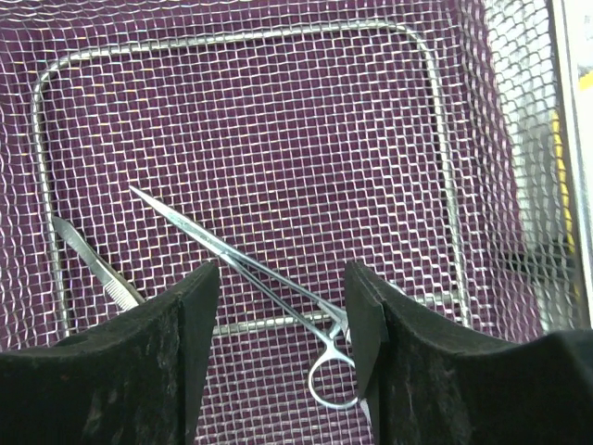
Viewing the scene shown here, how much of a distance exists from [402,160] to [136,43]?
0.151m

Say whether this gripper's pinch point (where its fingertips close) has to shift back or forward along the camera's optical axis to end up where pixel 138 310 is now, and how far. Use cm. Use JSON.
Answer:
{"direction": "back", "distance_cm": 5.4}

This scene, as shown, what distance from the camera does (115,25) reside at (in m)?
0.184

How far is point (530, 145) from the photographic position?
7.11 inches

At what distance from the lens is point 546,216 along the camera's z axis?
0.179m

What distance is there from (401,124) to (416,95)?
0.71 inches

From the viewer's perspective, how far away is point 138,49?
0.604 ft

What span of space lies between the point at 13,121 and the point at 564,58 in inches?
10.30

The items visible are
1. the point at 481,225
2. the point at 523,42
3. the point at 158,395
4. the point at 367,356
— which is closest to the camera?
the point at 158,395

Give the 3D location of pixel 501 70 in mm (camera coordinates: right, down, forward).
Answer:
(102, -77, 182)

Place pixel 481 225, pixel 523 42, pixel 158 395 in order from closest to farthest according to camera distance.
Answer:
1. pixel 158 395
2. pixel 523 42
3. pixel 481 225

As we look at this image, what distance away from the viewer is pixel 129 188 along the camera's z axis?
185 millimetres

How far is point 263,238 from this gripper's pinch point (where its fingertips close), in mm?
44

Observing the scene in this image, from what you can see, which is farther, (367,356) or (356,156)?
(356,156)

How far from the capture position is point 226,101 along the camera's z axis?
189 mm

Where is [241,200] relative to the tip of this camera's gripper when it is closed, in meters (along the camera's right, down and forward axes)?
(-0.023, -0.030, 0.041)

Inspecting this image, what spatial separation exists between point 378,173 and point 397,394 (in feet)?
0.447

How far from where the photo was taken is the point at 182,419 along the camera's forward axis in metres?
0.098

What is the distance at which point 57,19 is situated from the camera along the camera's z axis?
0.591ft

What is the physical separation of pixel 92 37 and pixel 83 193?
7.9 centimetres

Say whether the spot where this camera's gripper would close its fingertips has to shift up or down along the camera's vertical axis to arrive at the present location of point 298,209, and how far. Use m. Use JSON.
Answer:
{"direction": "up", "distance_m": 0.026}

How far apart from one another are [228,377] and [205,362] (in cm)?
7.4

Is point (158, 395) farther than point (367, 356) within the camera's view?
No

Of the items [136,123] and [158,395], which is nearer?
[158,395]

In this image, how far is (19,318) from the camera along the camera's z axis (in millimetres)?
180

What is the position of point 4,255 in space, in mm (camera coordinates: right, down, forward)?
(-143, 15, 176)

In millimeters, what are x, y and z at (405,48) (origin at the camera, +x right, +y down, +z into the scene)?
(58, -95, 197)
